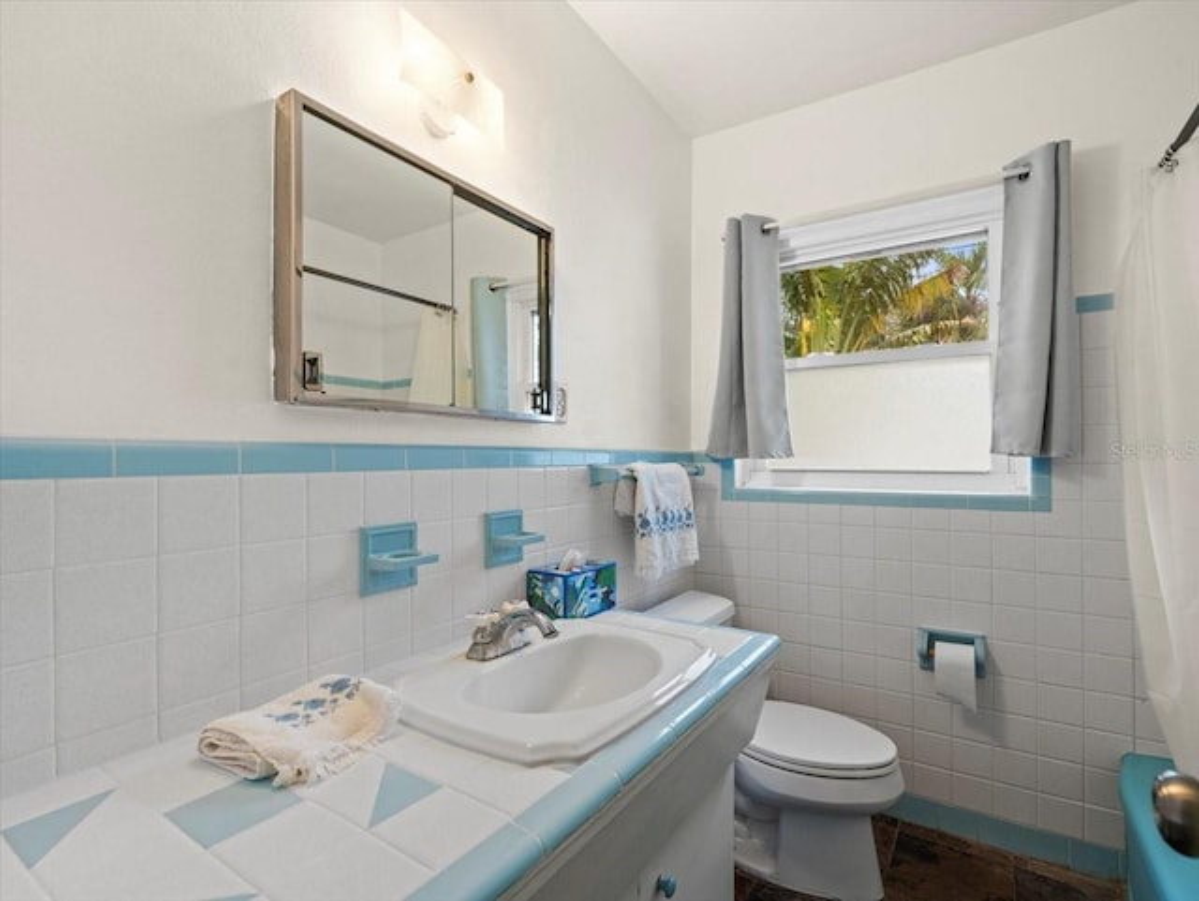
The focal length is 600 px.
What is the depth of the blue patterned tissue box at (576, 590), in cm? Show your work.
Opposite edges: (525, 589), (616, 589)
Physical size: about 22.0 cm
Size in the image = 616 - 525 = 91 px
Distance from the camera = focal length * physical size / size in the image = 600 * 22.0 / 91 = 145.1 cm
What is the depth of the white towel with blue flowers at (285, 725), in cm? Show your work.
Opposite edges: (209, 763), (393, 691)
Physical size: about 26.0 cm
Size in the image = sqrt((393 - 209)^2 + (763 - 691)^2) = 198 px
Distance from the camera = focal length * physical size / size in the image = 600 * 26.0 / 198 = 78.8 cm
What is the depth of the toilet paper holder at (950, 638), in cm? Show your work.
Opposite edges: (916, 649), (987, 656)
Physical size: about 21.9 cm
Size in the image = sqrt((987 - 916)^2 + (656 - 649)^2) = 71 px
Distance from the camera = focal length * physical size / size in the image = 600 * 21.9 / 71 = 185.1 cm
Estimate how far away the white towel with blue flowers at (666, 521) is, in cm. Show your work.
Opposite edges: (657, 463), (661, 578)
Physical size: about 34.3 cm
Size in the image = sqrt((661 - 657)^2 + (578 - 463)^2) = 115 px
Distance from the camera = focal length * physical size / size in the image = 600 * 34.3 / 115 = 179.0 cm
